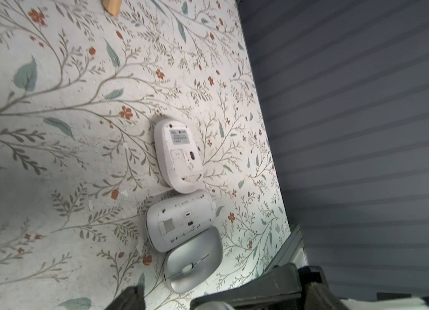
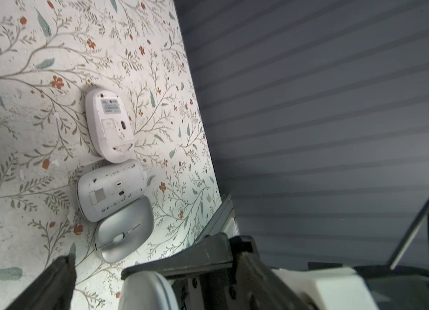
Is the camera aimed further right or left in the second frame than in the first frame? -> right
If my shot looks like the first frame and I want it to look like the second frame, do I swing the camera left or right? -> right
